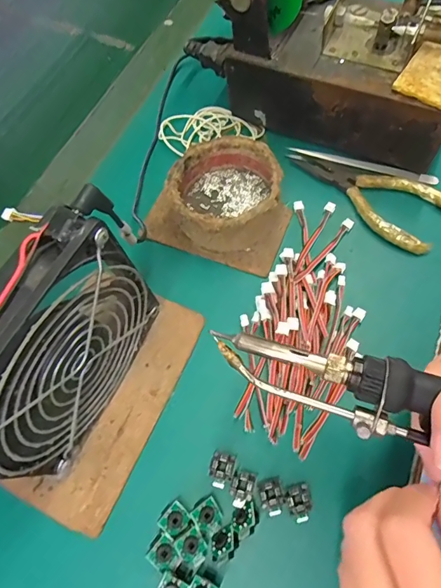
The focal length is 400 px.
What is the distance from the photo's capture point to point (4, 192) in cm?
40.9

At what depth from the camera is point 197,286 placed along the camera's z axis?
305 mm

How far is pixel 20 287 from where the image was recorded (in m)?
0.18

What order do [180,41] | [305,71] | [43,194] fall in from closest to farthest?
[305,71] < [43,194] < [180,41]

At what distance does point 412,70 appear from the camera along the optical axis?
266 millimetres

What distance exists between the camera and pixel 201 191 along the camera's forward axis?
1.082 ft

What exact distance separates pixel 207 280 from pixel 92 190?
135 millimetres

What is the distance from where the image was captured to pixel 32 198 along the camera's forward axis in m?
0.35

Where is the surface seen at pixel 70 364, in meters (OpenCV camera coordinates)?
(-0.076, 0.035, 0.216)

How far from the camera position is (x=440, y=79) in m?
0.26

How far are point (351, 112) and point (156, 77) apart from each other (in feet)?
0.68

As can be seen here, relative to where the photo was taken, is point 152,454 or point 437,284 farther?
point 437,284

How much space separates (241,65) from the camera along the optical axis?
30.0 centimetres

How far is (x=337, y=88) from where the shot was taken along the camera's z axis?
0.914ft

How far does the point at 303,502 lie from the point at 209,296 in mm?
145

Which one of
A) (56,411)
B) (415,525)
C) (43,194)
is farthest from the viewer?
(43,194)

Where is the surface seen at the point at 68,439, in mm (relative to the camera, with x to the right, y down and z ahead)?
(-86, 82, 246)

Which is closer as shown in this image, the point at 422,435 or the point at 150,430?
the point at 422,435

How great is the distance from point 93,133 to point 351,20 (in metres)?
0.24

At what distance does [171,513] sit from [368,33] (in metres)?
0.36

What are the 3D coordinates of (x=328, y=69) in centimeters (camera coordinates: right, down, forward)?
(8.1, -16.8, 28.1)

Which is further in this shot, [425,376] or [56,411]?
[56,411]

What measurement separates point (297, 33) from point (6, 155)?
0.971ft
